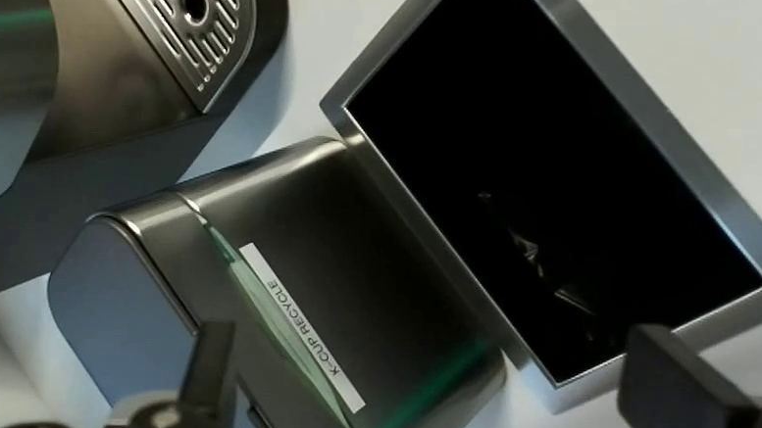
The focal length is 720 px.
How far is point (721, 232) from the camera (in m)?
0.409
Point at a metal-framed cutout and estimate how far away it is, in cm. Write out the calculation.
Location: (581, 217)
Endpoints: (449, 273), (657, 99)
Apparent size = sqrt((657 - 449)**2 + (273 - 99)**2) = 271 px
Real size ~ 18.0 cm
Distance = focal length * real size / apparent size = 720 * 18.0 / 271 = 47.8 cm
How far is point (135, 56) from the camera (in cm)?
57.9
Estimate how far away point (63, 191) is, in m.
0.541
